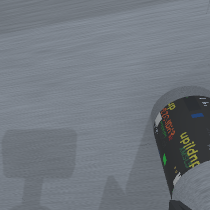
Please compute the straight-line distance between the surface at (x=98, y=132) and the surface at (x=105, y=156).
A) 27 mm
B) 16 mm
A)
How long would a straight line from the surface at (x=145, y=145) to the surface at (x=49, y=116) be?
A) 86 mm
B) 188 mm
A)
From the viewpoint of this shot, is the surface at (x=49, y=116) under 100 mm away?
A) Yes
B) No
B)
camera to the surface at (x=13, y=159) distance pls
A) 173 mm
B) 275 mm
B)
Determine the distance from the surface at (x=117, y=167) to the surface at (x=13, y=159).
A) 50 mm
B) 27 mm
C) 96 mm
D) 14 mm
C)
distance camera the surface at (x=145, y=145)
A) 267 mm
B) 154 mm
A)
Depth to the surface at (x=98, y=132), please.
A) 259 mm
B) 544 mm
A)
